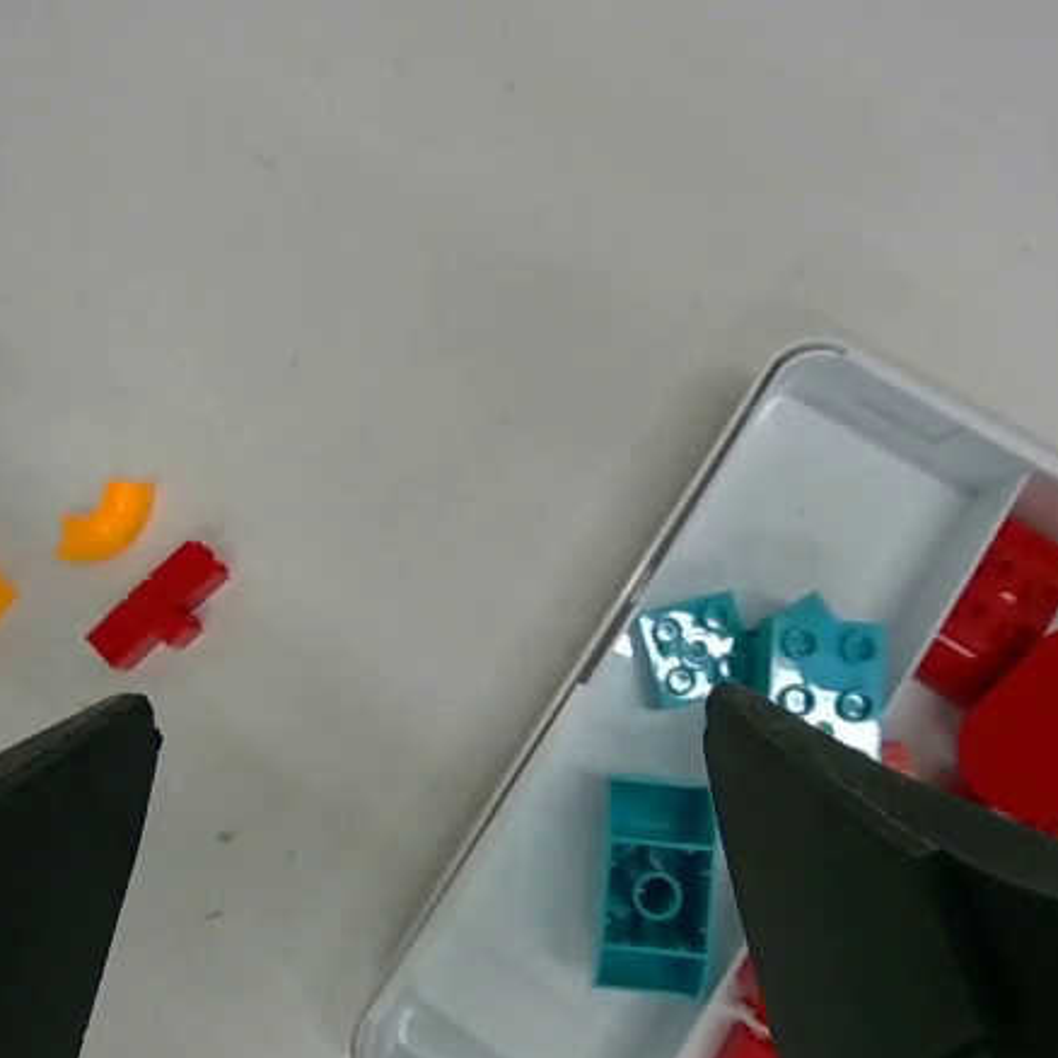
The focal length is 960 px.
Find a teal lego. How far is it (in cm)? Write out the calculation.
Position in the image: (658, 894)
Opposite edges: (653, 991), (665, 784)
Size in pixels = sqrt((665 - 653)**2 + (991 - 784)**2) = 207 px
Physical size ~ 5.9 cm
Depth = focal length * physical size / size in pixels = 960 * 5.9 / 207 = 27.4 cm
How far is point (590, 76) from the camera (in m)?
0.355
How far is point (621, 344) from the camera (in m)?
0.342
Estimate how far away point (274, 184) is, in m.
0.362
